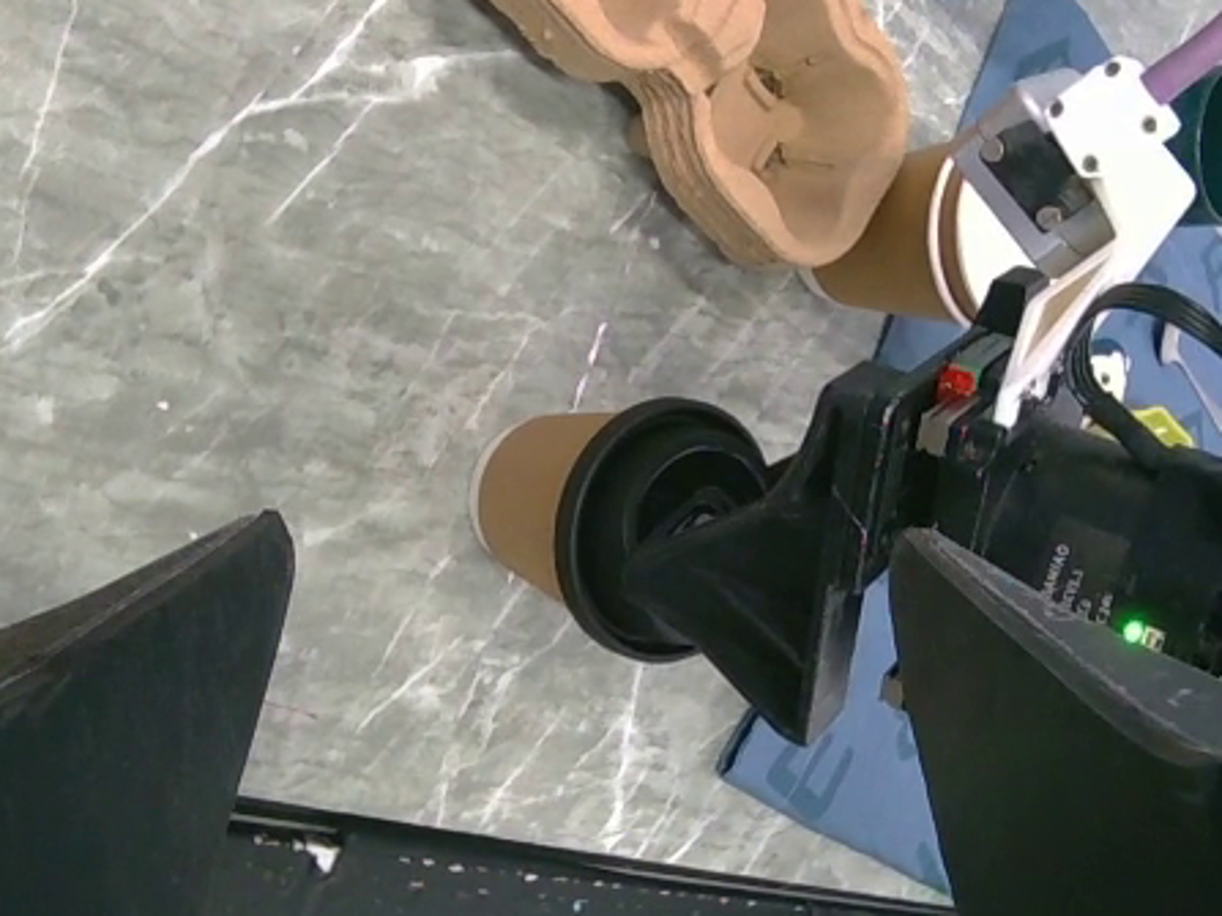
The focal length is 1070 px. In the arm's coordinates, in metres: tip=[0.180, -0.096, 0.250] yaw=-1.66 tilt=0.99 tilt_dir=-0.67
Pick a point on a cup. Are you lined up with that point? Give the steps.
Cup: at (572, 490)
Spot straight below the gripper: (125, 409)
Gap right in the image ~ 0.108 m
Gap up in the image ~ -0.025 m
Image right, in the arm's axes = (cos(yaw), sin(yaw)) = (cos(-1.66), sin(-1.66)) = (-0.089, -0.996)
Image up, in the arm's axes = (-sin(yaw), cos(yaw)) = (0.996, -0.089)
Move = gap right * image right + gap up * image up = 0.108 * (-0.089, -0.996) + (-0.025) * (0.996, -0.089) = (-0.035, -0.105) m
New position = tip + move = (0.180, -0.096) + (-0.035, -0.105) = (0.145, -0.201) m
Length of the move = sqrt((-0.035)**2 + (-0.105)**2) = 0.111 m
Lined up (within 0.02 m)? 0.111 >= 0.02, so no
